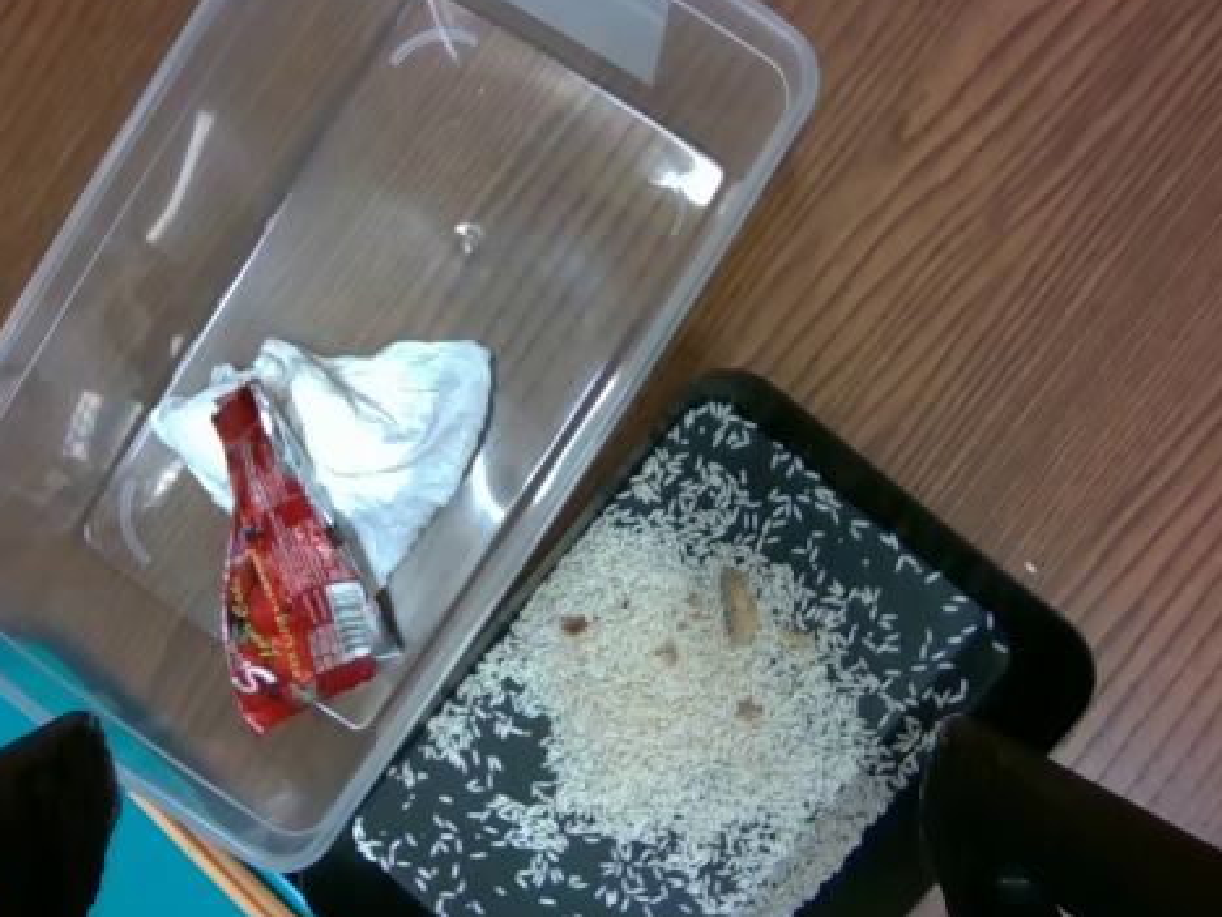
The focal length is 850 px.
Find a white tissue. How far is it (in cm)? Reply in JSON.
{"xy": [385, 411], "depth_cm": 34.7}
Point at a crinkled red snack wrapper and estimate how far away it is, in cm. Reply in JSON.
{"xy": [304, 633], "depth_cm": 34.2}
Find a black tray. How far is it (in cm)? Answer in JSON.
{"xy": [1035, 675], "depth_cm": 32.8}
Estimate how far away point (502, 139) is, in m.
0.365
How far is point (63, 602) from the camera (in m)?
0.377
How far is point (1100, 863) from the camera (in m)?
0.067
